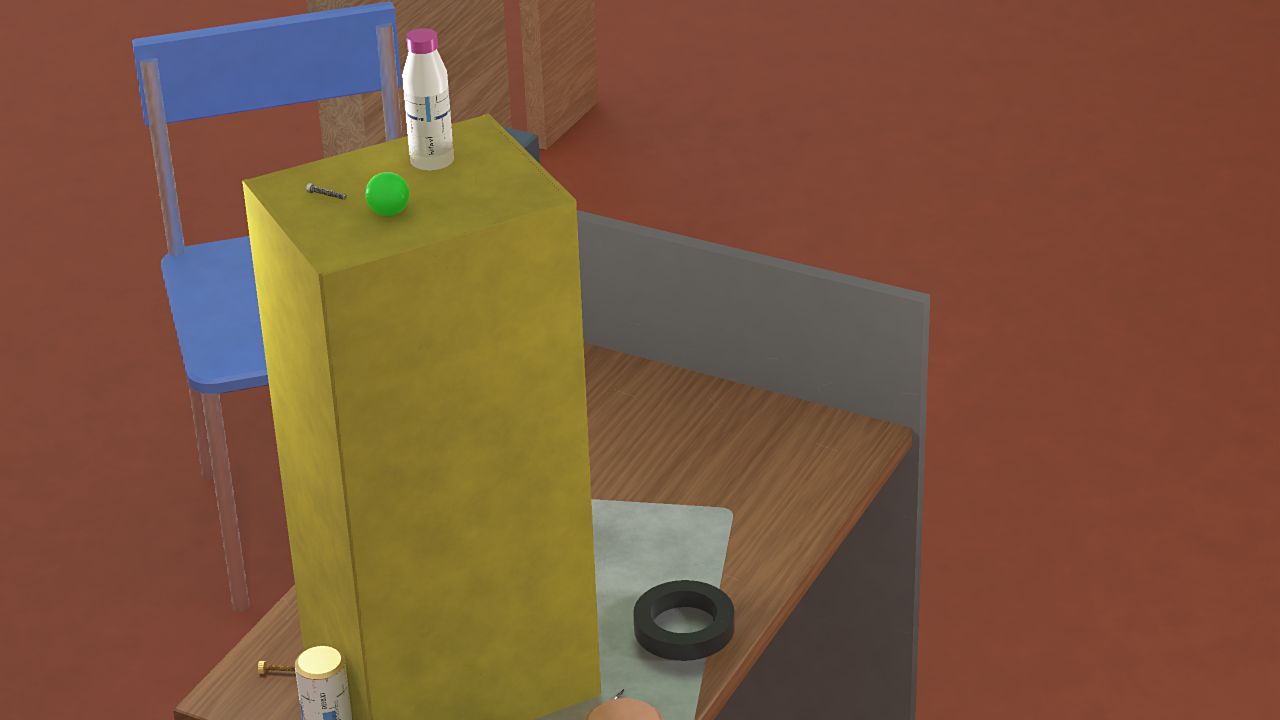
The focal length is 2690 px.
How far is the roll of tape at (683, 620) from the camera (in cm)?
304.0
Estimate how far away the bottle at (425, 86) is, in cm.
278.5
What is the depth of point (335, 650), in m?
2.854
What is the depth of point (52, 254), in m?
5.361
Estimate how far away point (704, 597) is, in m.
3.089
